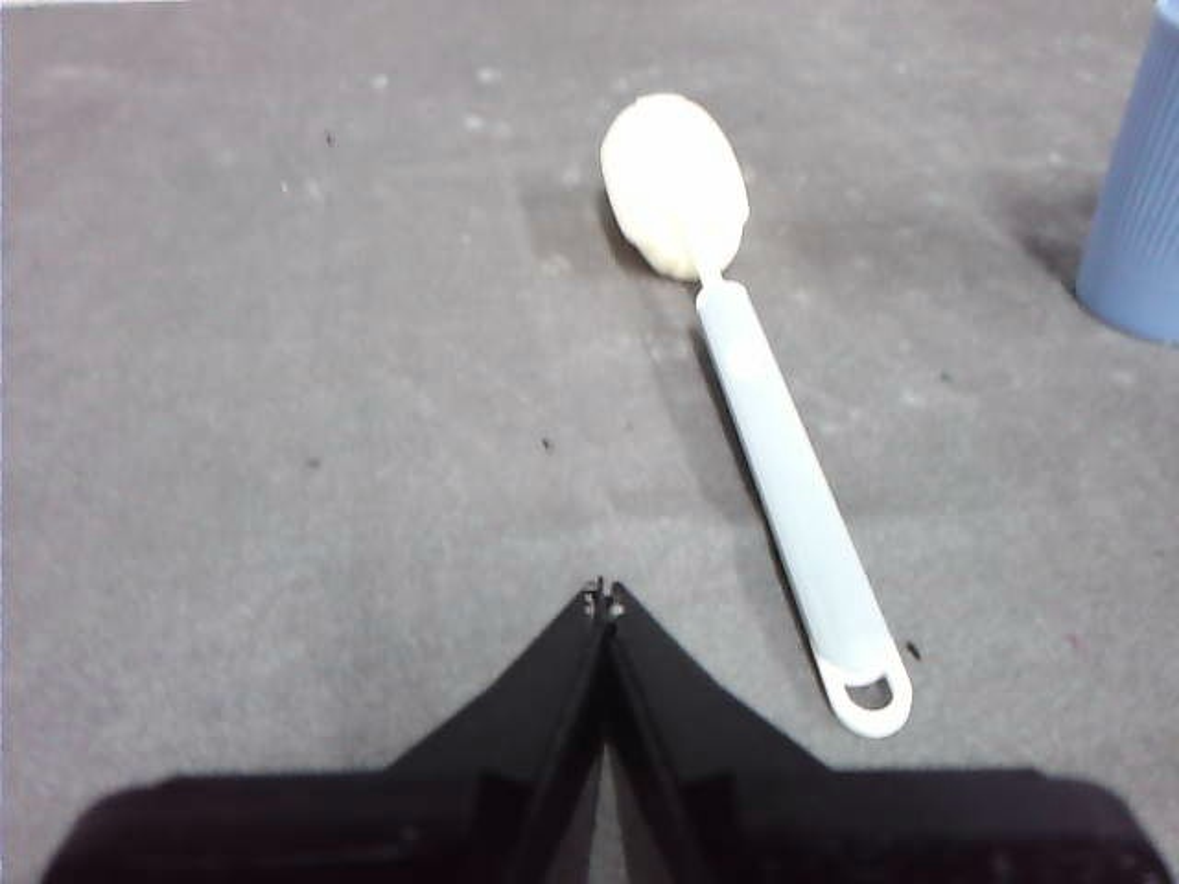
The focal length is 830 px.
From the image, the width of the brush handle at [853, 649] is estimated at 0.7 in.
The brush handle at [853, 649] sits 8.1 in from the camera.
